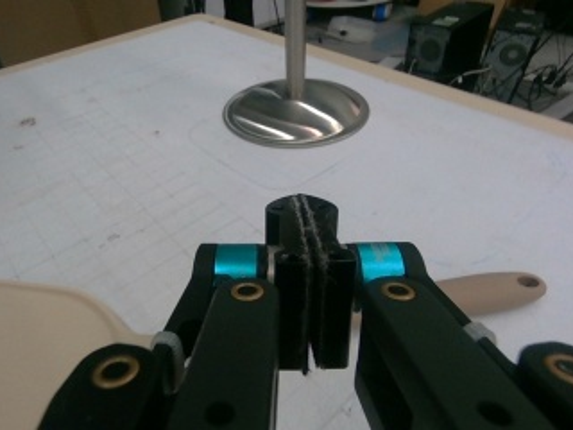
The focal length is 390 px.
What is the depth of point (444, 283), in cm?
20.8
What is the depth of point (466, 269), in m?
0.23
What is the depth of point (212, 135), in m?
0.37
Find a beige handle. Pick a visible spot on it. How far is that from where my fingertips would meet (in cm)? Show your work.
Where the fingertips would meet: at (288, 237), depth ≈ 11.2 cm
Beige handle: at (486, 292), depth ≈ 20.2 cm
Forward = object depth − fingertip depth = 20.2 − 11.2 = 9.0 cm
Right of the fingertips ≈ 11.0 cm
Down from the fingertips ≈ 3.4 cm
Distance = √(forward² + right² + down²) = √(9.0² + 11.0² + 3.4²) = 14.6 cm
